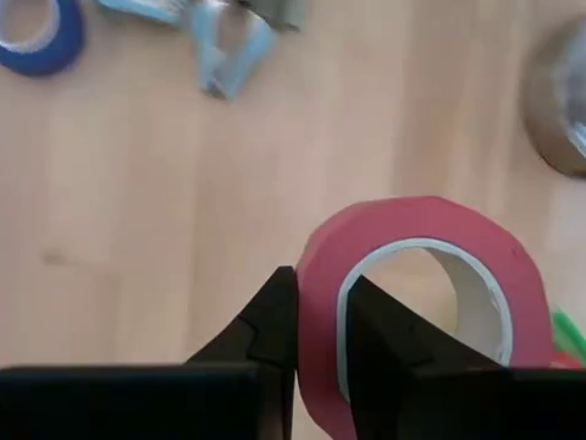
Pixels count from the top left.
camera depth of pixel (487, 247): 3.9 inches
camera depth of the red tape roll at (419, 287): 12.1 inches
camera depth of pixel (219, 348): 2.5 inches
camera depth of pixel (416, 207): 3.9 inches
camera depth of pixel (354, 317): 3.3 inches
camera depth of pixel (584, 115): 11.1 inches
